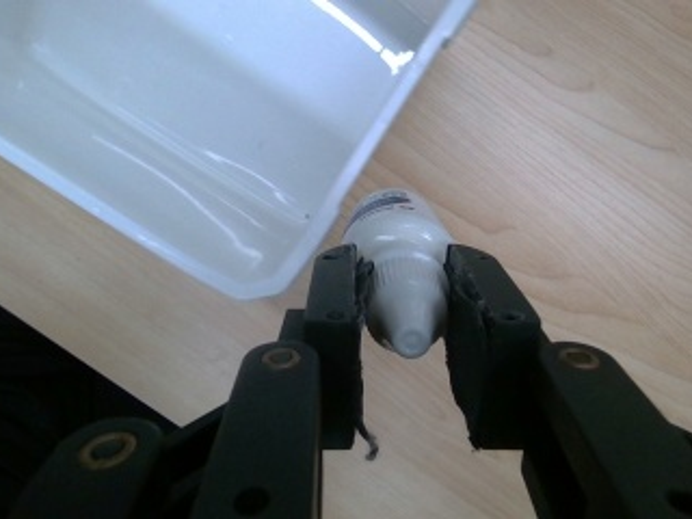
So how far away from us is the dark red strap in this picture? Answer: I can't answer that: there isn't a dark red strap in the photo.
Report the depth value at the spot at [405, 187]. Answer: 297 mm
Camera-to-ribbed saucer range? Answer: I can't tell, because I don't see any ribbed saucer.
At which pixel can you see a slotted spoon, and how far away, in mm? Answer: There isn't a slotted spoon in this view.
